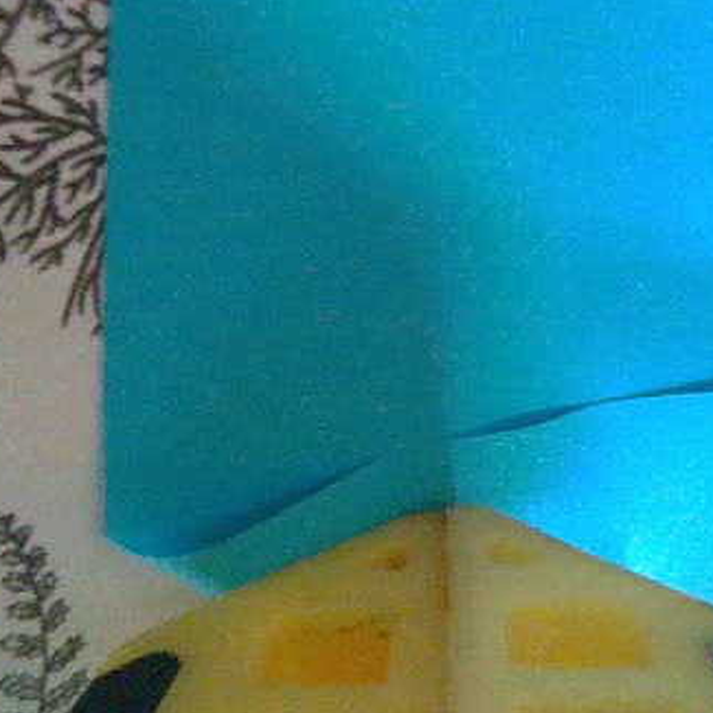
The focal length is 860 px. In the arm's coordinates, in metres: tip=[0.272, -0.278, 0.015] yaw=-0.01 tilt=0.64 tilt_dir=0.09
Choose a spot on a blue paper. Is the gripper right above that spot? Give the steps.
Blue paper: pixel (518, 20)
Where the gripper would land: (441, 547)
Error right in the picture: about 0.007 m
Error up in the picture: about 0.056 m
Picture right, in the arm's axes = (cos(yaw), sin(yaw)) = (cos(-0.01), sin(-0.01)) = (1.000, -0.010)
Picture up, in the arm's axes = (-sin(yaw), cos(yaw)) = (0.010, 1.000)
Move = error right * picture right + error up * picture up = 0.007 * (1.000, -0.010) + 0.056 * (0.010, 1.000) = (0.008, 0.056) m
New position = tip + move = (0.272, -0.278) + (0.008, 0.056) = (0.280, -0.222) m
Length of the move = sqrt(0.008^2 + 0.056^2) = 0.057 m
Lined up (within 0.02 m)? 0.057 >= 0.02, so no
